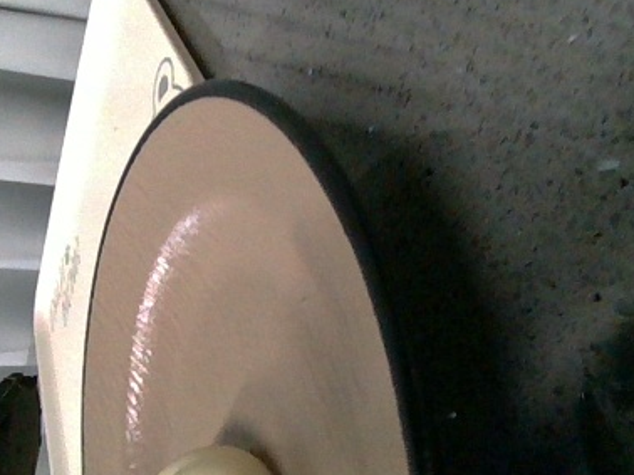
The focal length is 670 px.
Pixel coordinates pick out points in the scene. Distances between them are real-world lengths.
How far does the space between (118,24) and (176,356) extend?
0.292m

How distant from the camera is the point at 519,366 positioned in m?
0.152

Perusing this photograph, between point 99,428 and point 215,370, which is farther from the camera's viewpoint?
point 99,428

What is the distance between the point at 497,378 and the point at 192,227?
11.5 cm

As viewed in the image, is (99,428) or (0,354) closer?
(99,428)

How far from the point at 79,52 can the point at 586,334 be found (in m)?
0.520

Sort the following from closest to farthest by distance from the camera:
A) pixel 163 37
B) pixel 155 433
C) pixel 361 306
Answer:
1. pixel 361 306
2. pixel 155 433
3. pixel 163 37

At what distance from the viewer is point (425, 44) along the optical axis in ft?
0.609

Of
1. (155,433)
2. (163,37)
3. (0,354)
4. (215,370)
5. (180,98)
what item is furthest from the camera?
(0,354)

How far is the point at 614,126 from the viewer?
0.137 metres

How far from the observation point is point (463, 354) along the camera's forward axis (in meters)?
0.167

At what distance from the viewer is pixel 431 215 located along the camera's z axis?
0.590 ft

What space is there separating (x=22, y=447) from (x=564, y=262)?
110 mm

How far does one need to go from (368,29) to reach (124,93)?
273 mm

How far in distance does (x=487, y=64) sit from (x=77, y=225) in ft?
1.495

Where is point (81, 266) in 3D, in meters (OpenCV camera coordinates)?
(-0.193, 0.023, 0.531)

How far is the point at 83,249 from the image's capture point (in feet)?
1.731

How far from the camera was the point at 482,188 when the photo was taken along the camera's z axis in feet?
0.542

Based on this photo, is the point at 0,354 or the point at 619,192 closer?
the point at 619,192

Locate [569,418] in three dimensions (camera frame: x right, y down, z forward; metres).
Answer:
(0.051, 0.037, 0.141)

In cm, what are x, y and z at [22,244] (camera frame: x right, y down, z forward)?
(-30.5, 0.7, 66.4)

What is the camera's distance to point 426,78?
0.184 meters

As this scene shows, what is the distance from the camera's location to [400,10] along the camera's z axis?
0.643ft
